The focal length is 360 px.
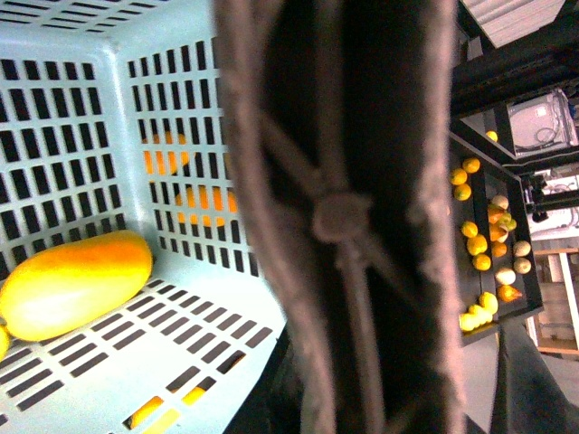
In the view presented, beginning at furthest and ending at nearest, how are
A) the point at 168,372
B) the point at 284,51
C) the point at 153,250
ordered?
the point at 153,250 > the point at 168,372 > the point at 284,51

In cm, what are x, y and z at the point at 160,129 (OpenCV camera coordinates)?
(-10.1, -7.2, 28.3)

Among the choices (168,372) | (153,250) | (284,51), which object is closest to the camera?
(284,51)

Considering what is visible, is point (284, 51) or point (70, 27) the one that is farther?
point (70, 27)

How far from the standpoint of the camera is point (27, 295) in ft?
0.765

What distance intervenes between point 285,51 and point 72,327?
0.885 feet

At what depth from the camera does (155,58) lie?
26.5cm

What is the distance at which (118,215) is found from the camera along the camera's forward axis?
31.6 cm

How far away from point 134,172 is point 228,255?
11.3 centimetres

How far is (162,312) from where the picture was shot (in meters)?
0.282

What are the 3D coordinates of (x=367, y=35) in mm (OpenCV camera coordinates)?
(13, -31, 60)

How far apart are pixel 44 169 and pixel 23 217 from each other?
1.48 inches

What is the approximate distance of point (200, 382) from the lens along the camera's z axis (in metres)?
0.224

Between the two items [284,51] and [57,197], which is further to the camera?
[57,197]

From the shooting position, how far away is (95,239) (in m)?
0.276

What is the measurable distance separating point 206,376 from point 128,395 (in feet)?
0.153

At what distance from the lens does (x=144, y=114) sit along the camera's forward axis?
11.33 inches

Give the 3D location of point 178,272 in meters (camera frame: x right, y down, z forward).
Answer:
(-0.098, 0.045, 0.318)

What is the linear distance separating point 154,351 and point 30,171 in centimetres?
15.6

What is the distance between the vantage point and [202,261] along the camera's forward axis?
0.307 meters

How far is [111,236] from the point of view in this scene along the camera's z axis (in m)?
0.284

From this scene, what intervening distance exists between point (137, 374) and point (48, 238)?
0.420ft

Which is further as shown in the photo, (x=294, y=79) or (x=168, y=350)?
(x=168, y=350)
